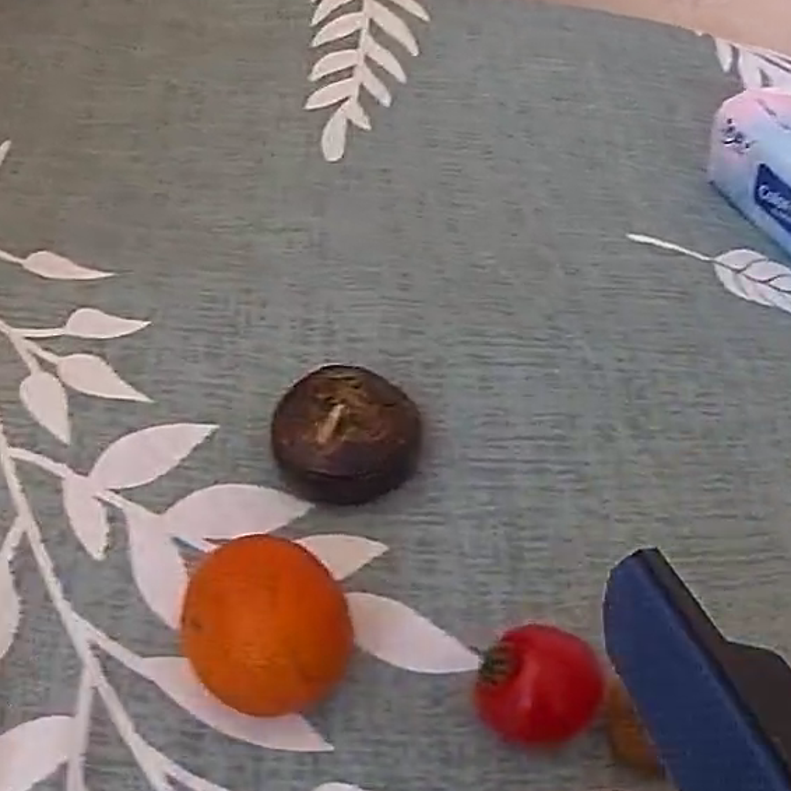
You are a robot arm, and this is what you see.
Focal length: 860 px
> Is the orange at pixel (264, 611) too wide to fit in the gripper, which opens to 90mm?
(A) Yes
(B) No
(B) No
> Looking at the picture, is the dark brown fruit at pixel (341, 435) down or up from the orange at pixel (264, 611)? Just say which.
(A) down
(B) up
(B) up
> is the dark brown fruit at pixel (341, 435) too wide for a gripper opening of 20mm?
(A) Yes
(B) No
(A) Yes
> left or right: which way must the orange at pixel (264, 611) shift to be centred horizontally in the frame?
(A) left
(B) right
(B) right
